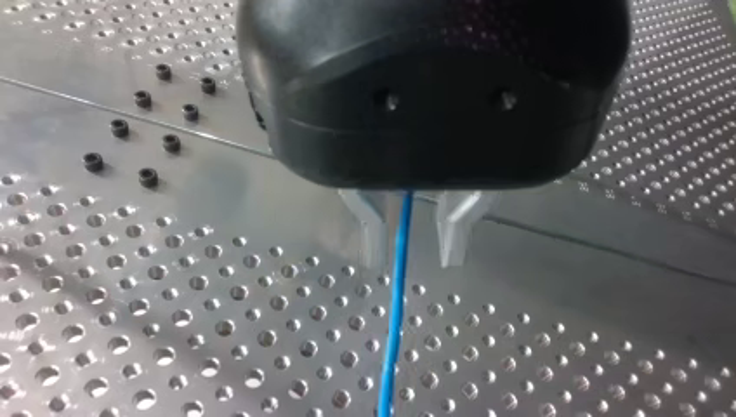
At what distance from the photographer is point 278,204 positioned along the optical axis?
0.988 ft

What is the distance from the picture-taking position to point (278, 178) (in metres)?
0.315

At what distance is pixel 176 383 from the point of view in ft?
0.740

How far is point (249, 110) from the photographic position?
1.141ft

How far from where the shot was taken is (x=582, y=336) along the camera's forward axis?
11.42 inches

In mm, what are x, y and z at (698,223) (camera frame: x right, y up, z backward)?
(233, 1, -379)

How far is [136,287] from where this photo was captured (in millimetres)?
248

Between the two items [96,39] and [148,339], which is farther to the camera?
[96,39]

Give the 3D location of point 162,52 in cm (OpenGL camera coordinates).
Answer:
(-14.7, 12.0, -36.9)

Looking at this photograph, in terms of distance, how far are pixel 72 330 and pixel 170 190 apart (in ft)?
0.300

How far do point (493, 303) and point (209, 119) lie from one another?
0.680 ft

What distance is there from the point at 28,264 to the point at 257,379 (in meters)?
0.120

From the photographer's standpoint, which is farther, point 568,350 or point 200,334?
point 568,350

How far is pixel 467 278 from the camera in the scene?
0.299 metres

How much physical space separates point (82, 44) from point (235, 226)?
7.25 inches

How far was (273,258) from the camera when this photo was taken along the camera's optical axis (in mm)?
276

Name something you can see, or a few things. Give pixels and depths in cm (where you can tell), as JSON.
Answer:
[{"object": "blue cable", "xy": [391, 339]}, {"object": "bench", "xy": [174, 304], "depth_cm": 24.6}]

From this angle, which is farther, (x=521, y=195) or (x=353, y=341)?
(x=521, y=195)
